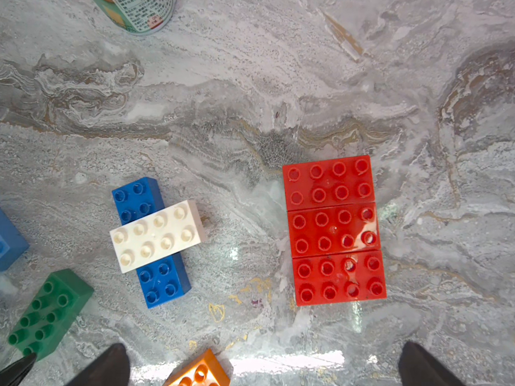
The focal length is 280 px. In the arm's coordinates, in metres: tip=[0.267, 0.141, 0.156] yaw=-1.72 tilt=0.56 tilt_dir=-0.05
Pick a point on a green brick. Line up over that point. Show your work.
Green brick: at (41, 329)
Going straight down, the gripper lands at: (274, 281)
Gap right in the picture ≈ -0.187 m
Gap up in the picture ≈ -0.034 m
Picture right, in the arm's axes = (cos(yaw), sin(yaw)) = (cos(-1.72), sin(-1.72)) = (-0.149, -0.989)
Picture up, in the arm's axes = (-sin(yaw), cos(yaw)) = (0.989, -0.149)
Move = gap right * picture right + gap up * picture up = -0.187 * (-0.149, -0.989) + (-0.034) * (0.989, -0.149) = (-0.006, 0.190) m
New position = tip + move = (0.267, 0.141) + (-0.006, 0.190) = (0.261, 0.331) m
Length of the move = sqrt((-0.006)^2 + 0.190^2) = 0.190 m
Already lined up (within 0.02 m)? 0.190 >= 0.02, so no
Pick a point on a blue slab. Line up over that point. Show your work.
Blue slab: at (138, 197)
Going straight down, the gripper lands at: (274, 281)
Gap right in the picture ≈ -0.111 m
Gap up in the picture ≈ 0.065 m
Picture right, in the arm's axes = (cos(yaw), sin(yaw)) = (cos(-1.72), sin(-1.72)) = (-0.149, -0.989)
Picture up, in the arm's axes = (-sin(yaw), cos(yaw)) = (0.989, -0.149)
Move = gap right * picture right + gap up * picture up = -0.111 * (-0.149, -0.989) + 0.065 * (0.989, -0.149) = (0.081, 0.100) m
New position = tip + move = (0.267, 0.141) + (0.081, 0.100) = (0.348, 0.241) m
Length of the move = sqrt(0.081^2 + 0.100^2) = 0.129 m
Already lined up (within 0.02 m)? 0.129 >= 0.02, so no
